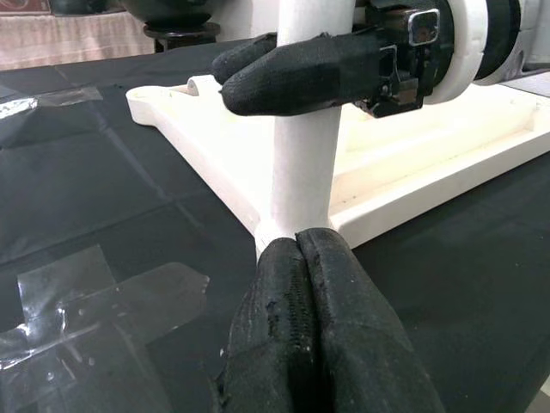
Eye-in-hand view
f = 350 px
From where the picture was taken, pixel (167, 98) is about 441 millimetres away.
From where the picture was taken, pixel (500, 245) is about 311 millimetres away.
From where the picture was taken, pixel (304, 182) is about 186 millimetres away.
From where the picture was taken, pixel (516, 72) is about 175 millimetres away.
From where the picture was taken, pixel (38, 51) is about 1164 millimetres away.
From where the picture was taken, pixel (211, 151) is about 334 millimetres away.
